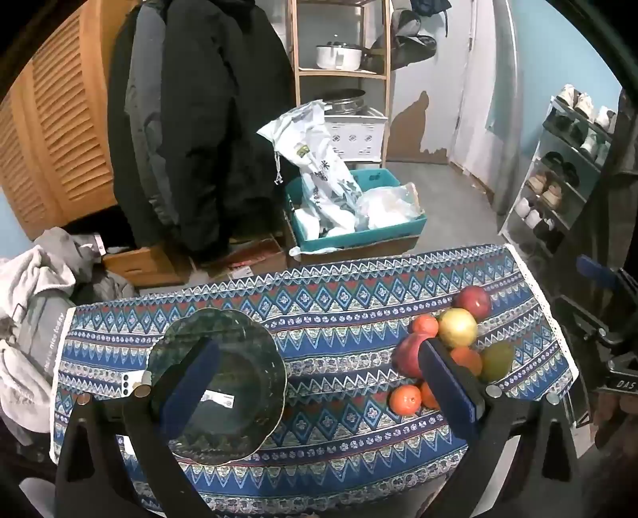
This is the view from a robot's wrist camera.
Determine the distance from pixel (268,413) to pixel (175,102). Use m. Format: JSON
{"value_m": 0.580}
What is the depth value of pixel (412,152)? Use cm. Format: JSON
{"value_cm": 159.2}
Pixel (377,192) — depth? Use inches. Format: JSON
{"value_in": 23.5}
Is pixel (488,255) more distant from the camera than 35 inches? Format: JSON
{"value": false}
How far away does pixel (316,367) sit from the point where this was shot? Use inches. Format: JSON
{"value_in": 13.3}
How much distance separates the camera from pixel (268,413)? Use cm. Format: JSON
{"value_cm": 27.2}
